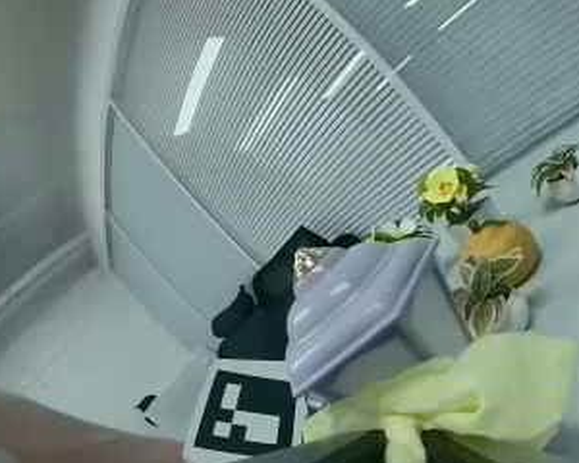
(1) What's the z-distance of the surface at 211,218 from the camera?
Options: 1.62 m | 0.67 m | 1.04 m
Solution: 1.62 m
(2) What's the z-distance of the surface at 176,110 from the camera?
Options: 4.23 m | 1.40 m | 2.43 m | 7.34 m
Solution: 1.40 m
(3) What's the z-distance of the surface at 485,425 from the camera?
Options: 0.05 m | 0.07 m
Solution: 0.07 m
(4) What's the z-distance of the surface at 332,340 from the camera?
Options: 0.15 m | 0.26 m | 0.08 m
Solution: 0.08 m
(5) What's the z-distance of the surface at 176,352 from the camera?
Options: 2.01 m | 3.13 m
Solution: 3.13 m
